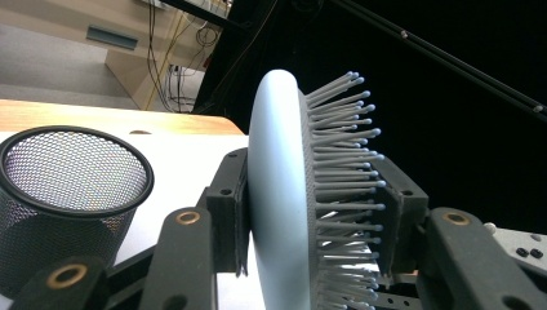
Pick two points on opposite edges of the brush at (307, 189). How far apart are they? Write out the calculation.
Physical size ~ 3.9 cm
Opposite edges: (249, 189), (374, 189)
Size in the image = 374 - 249 = 125 px
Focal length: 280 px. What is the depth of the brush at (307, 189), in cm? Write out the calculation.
Depth = focal length * physical size / size in the image = 280 * 3.9 / 125 = 8.7 cm
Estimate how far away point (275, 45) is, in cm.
145.2
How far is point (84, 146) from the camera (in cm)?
21.2
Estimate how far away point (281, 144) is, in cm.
8.1
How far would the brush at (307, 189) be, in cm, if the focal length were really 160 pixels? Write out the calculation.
Depth = focal length * physical size / size in the image = 160 * 3.9 / 125 = 5.0 cm
